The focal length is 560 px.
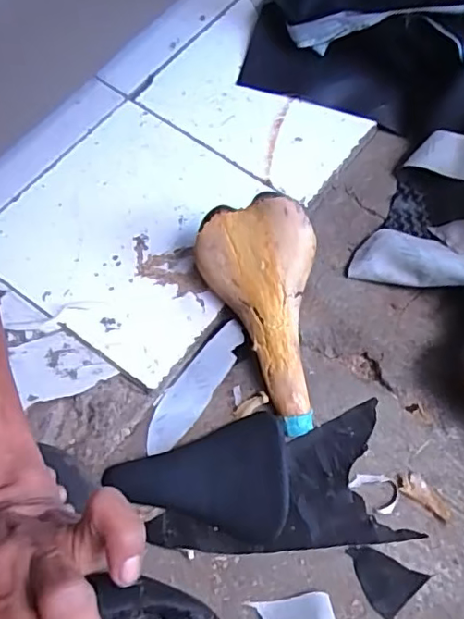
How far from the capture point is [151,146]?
2.444 feet

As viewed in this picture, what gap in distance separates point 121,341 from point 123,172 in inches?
9.16

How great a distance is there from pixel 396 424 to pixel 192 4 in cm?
66.8

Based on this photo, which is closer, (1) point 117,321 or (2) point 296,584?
(2) point 296,584

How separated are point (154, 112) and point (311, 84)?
0.231 m

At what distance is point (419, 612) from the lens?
530 millimetres

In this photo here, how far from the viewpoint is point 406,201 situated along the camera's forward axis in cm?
72.8

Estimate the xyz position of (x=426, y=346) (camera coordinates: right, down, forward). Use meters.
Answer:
(0.225, 0.042, 0.638)

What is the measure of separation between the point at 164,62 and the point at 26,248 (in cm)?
34.1

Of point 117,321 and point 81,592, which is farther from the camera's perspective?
point 117,321

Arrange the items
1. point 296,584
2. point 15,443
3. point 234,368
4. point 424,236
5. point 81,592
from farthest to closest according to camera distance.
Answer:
point 424,236 > point 234,368 > point 296,584 > point 15,443 > point 81,592

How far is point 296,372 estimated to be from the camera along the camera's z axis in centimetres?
59.6

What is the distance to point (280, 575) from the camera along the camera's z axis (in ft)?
1.795

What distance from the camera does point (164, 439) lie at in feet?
1.967

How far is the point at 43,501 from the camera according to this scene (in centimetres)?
31.6

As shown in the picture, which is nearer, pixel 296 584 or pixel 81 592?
pixel 81 592

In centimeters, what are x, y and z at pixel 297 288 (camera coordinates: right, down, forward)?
(7.2, -2.4, 61.5)

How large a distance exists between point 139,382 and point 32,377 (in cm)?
11.2

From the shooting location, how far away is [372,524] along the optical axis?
56.3 centimetres

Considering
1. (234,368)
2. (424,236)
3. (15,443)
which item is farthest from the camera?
(424,236)

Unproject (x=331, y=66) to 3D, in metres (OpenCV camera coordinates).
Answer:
(0.144, -0.351, 0.800)

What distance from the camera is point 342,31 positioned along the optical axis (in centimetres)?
77.0

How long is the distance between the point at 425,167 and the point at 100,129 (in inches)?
16.96
